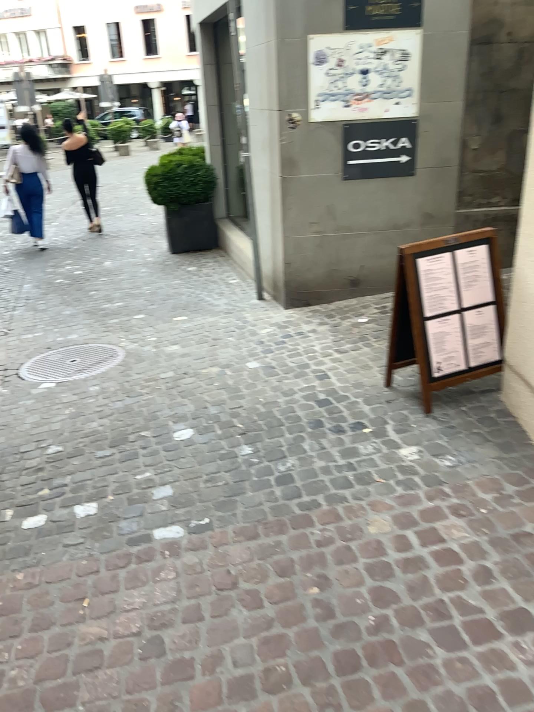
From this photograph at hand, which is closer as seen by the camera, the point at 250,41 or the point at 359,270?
the point at 250,41

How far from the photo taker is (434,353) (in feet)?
9.82

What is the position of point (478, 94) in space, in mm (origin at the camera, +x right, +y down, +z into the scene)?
(1540, -1838, 4293)

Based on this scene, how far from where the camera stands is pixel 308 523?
7.64 ft

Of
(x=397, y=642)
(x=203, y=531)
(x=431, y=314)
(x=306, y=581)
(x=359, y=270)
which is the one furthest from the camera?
(x=359, y=270)

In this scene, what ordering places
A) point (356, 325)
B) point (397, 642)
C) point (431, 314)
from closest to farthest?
point (397, 642) < point (431, 314) < point (356, 325)

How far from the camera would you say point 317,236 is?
474 cm

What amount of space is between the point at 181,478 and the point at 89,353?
2.00 m

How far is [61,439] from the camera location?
3145 millimetres

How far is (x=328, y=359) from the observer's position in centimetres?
380

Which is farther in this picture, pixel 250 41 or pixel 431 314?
pixel 250 41

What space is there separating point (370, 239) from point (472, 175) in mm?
900

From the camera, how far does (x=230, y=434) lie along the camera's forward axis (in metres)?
3.04

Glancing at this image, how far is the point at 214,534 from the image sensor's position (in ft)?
7.62

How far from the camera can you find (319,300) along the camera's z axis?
16.2ft

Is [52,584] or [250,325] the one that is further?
[250,325]

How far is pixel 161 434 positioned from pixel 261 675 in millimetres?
1588

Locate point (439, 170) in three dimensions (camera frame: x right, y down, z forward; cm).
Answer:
(134, -137, 456)

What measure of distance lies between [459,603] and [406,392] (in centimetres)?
149

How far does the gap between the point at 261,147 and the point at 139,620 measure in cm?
375

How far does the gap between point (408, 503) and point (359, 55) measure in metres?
3.28

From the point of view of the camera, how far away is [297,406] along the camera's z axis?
3234 millimetres

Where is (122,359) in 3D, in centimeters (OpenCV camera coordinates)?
(-102, 8, 421)
